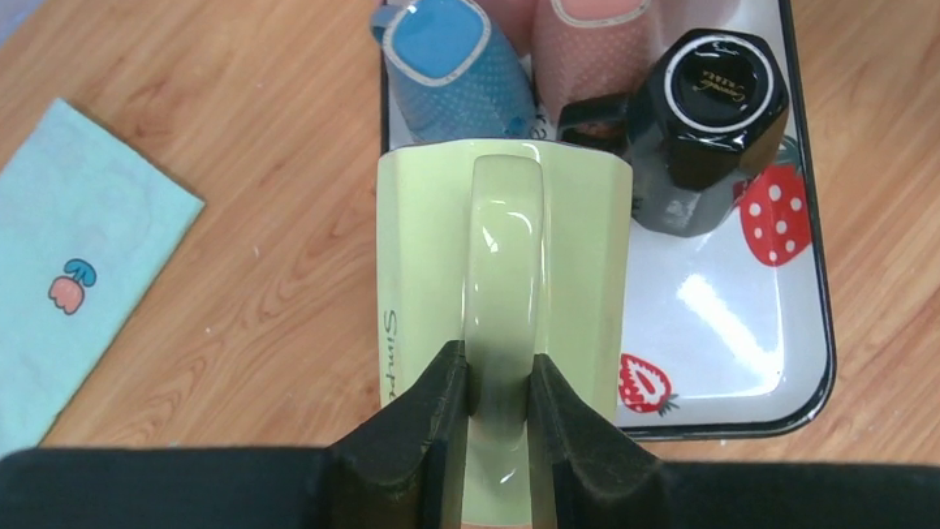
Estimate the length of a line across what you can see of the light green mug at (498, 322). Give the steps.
Actual span ≈ 10.4 cm
Edge pixels: (490, 524), (506, 140)
Span in the image = √((506 - 490)² + (524 - 140)²) = 384 px
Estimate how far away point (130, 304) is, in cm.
39.7
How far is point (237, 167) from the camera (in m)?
0.406
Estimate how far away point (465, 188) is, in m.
0.159
